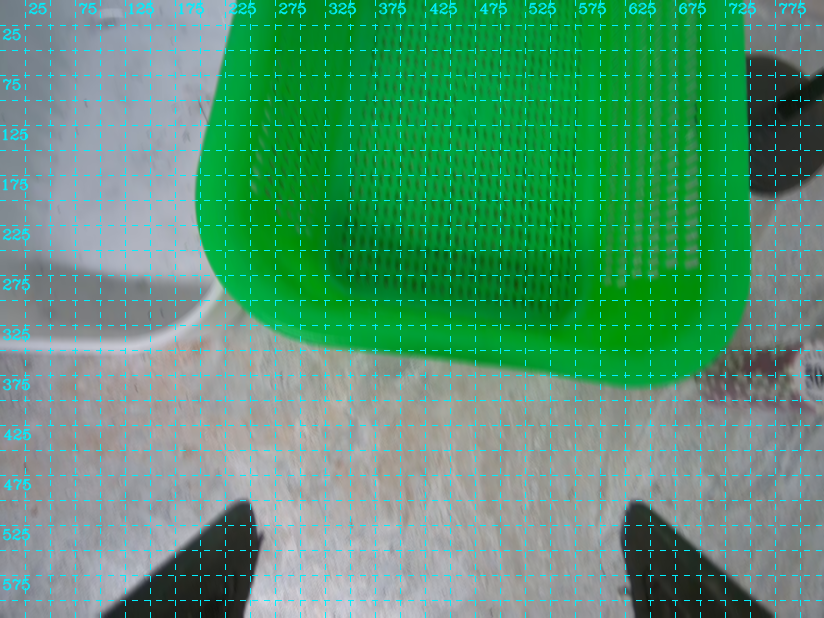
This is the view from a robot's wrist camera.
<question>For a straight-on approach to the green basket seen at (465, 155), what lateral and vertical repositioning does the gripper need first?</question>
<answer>0.021 meters to the right, then 0.057 meters up.</answer>
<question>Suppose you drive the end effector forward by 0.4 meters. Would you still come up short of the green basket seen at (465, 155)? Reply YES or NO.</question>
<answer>NO.</answer>
